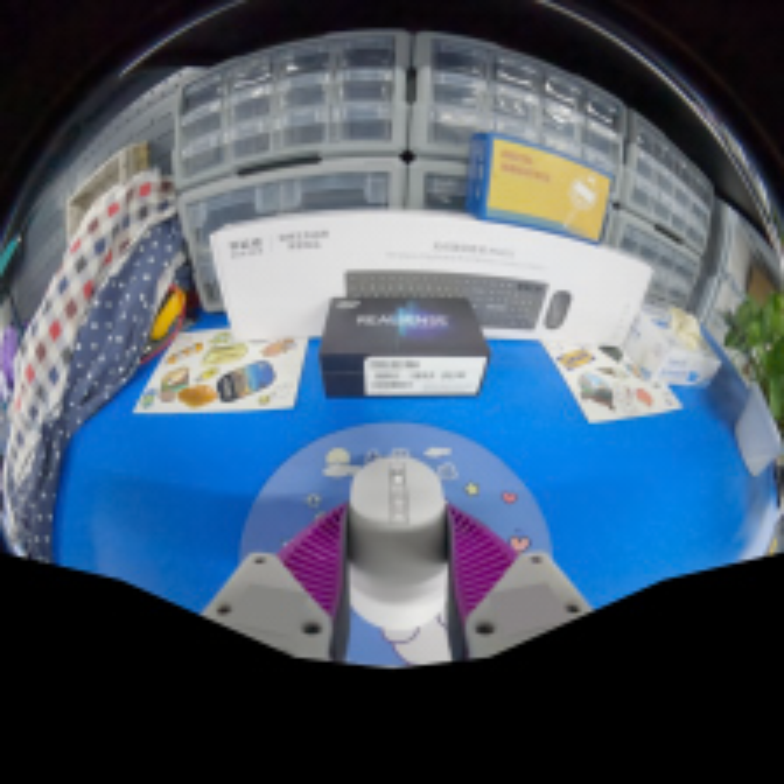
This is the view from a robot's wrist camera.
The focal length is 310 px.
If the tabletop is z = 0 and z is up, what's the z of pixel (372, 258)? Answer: 96 mm
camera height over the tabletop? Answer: 205 mm
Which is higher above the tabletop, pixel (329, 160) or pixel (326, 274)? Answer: Pixel (329, 160)
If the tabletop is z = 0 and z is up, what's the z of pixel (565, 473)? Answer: 0 mm
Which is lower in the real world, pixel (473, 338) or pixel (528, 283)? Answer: Pixel (473, 338)
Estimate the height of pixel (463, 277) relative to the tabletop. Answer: 79 mm
